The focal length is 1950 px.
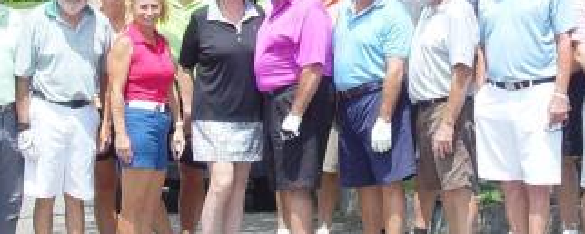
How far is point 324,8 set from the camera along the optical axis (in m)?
10.5

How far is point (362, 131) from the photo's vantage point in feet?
33.3

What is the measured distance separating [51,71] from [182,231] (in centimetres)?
158

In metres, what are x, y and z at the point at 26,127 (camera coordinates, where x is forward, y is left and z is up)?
(9.91, 1.33, -0.05)

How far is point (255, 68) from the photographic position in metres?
10.1

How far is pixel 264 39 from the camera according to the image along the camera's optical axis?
1011cm

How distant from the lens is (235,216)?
10385mm

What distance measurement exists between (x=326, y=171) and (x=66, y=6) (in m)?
1.98

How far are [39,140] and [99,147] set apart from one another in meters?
0.37

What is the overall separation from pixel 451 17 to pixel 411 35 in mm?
347

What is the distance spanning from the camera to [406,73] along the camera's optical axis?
10116 millimetres

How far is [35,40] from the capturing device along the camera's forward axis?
32.2ft

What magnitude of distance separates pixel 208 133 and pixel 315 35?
762 millimetres

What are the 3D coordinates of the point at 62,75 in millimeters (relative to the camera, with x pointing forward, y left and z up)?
(9855, 1142, 209)

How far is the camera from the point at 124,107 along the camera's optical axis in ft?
33.0

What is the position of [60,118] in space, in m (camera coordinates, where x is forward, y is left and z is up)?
(9.89, 1.15, -0.01)

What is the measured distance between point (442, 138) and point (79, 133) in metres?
1.83

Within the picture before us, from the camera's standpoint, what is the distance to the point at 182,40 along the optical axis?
1044 centimetres
